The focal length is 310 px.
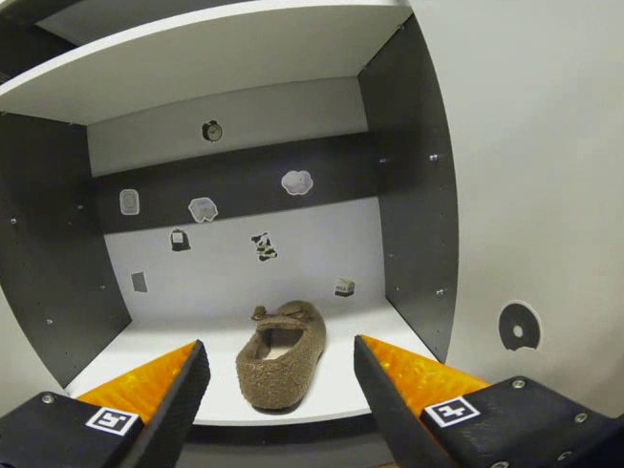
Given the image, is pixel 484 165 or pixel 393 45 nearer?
pixel 484 165

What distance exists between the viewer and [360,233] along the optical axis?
1.751ft

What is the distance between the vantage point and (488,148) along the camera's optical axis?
17.2 centimetres

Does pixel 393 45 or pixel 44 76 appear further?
pixel 393 45

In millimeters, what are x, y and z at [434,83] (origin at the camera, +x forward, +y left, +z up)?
(242, -123, 157)

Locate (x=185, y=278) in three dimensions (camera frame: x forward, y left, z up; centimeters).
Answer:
(51.6, 22.5, -9.7)

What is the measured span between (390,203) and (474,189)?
0.260 meters

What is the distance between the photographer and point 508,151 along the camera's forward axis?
0.153m

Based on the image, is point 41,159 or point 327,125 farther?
point 327,125

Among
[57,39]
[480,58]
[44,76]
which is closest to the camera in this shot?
[480,58]

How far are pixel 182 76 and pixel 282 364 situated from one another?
415 mm

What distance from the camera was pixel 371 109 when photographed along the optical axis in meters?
0.444

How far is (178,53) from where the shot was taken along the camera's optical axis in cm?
24.8

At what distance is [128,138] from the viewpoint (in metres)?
0.433

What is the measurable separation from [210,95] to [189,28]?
9.68 inches

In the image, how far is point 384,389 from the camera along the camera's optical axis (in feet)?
0.358

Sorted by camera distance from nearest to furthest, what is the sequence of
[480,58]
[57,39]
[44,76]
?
[480,58] < [44,76] < [57,39]

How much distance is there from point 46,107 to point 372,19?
1.434 feet

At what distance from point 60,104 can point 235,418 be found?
0.515m

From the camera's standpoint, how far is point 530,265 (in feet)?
0.499

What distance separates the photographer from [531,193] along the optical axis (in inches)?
5.62

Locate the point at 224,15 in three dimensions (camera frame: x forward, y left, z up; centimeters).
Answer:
(19.6, 7.2, 21.9)

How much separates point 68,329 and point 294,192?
0.447 m
